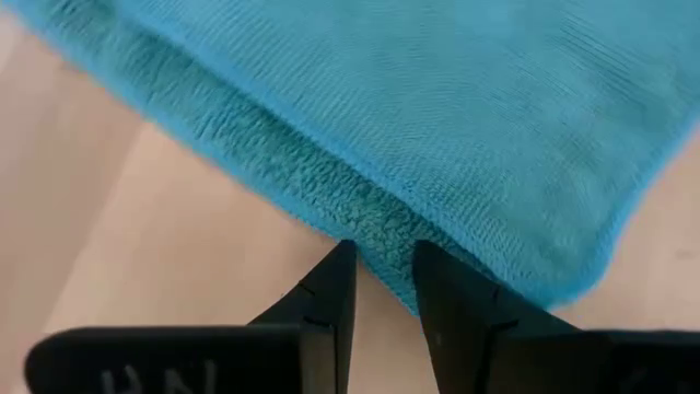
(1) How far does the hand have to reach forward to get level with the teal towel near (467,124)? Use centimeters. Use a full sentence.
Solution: Ignoring sideways offset, the teal towel near (467,124) is ahead of the fingertips along the gripper's pointing direction by 1.5 centimeters.
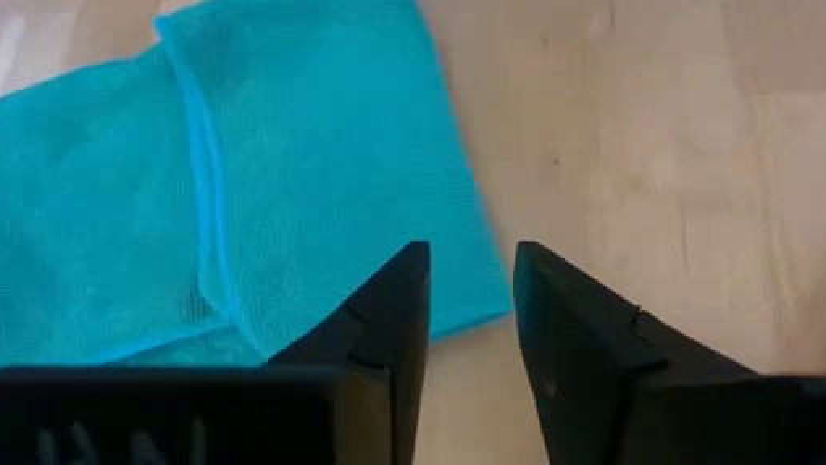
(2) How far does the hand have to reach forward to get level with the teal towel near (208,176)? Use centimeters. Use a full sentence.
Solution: Ignoring sideways offset, the teal towel near (208,176) is ahead of the fingertips along the gripper's pointing direction by 9.1 centimeters.
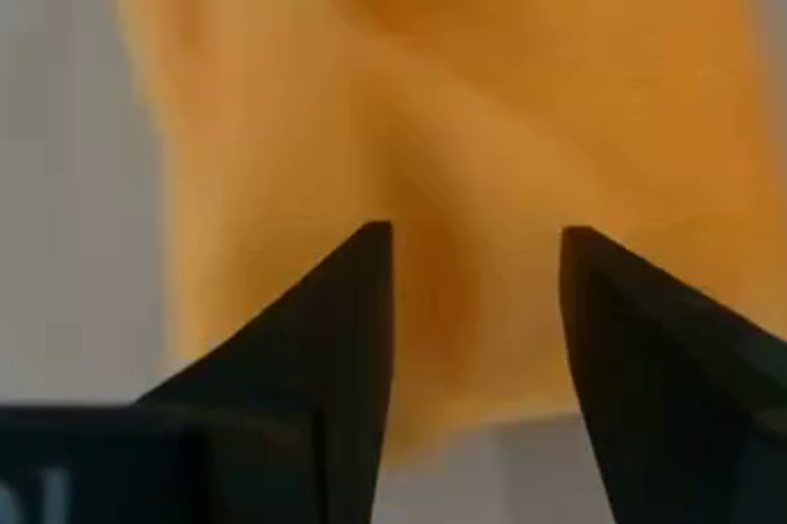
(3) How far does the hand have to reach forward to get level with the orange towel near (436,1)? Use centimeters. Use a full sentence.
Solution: Ignoring sideways offset, the orange towel near (436,1) is ahead of the fingertips along the gripper's pointing direction by 6.1 centimeters.
